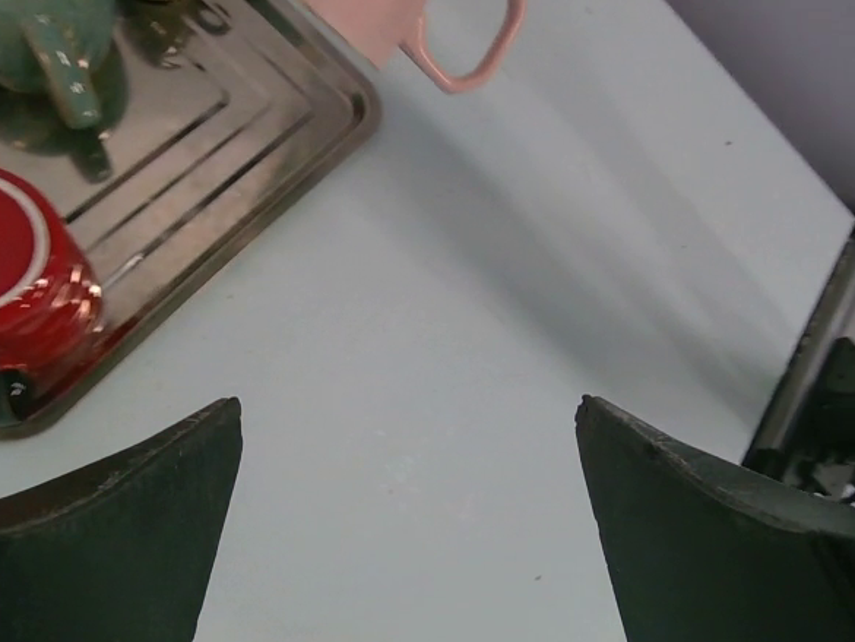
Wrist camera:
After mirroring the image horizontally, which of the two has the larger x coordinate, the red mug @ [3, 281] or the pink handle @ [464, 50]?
The red mug
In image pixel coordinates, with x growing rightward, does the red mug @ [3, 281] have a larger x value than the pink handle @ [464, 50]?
No
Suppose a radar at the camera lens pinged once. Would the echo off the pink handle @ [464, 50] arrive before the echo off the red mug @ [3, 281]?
No
